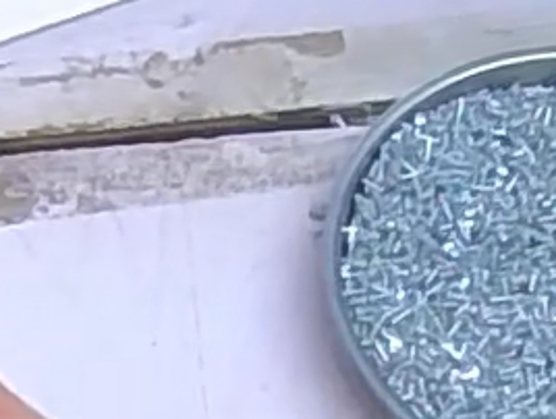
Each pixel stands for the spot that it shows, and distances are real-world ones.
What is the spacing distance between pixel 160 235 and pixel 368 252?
0.064 m

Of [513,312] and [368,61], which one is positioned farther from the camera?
[368,61]

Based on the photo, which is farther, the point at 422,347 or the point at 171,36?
the point at 171,36

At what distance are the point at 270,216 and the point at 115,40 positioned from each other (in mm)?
78

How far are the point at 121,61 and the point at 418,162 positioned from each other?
0.335 feet

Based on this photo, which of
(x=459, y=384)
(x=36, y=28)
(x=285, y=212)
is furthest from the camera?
(x=36, y=28)

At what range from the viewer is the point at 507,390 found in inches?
11.15

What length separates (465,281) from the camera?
12.05 inches

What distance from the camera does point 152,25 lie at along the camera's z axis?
1.232ft

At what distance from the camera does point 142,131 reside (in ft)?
1.159

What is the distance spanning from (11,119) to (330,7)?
10.4 cm

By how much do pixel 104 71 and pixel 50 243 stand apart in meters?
0.058

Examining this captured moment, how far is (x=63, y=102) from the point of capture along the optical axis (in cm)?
36.0

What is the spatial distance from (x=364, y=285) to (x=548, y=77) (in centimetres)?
8.6

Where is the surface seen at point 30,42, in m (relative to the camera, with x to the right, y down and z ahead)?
(-0.074, -0.050, 0.372)

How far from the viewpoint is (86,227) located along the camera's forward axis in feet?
1.121

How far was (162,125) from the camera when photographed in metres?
0.354

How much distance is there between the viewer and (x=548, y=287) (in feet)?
0.992

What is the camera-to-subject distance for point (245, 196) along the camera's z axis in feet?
1.129

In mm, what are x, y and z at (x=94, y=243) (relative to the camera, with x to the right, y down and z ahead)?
(-51, 10, 340)

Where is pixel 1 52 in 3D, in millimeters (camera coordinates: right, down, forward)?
(-82, -46, 370)

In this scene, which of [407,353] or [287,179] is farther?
[287,179]

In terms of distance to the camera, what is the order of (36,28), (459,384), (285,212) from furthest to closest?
(36,28), (285,212), (459,384)
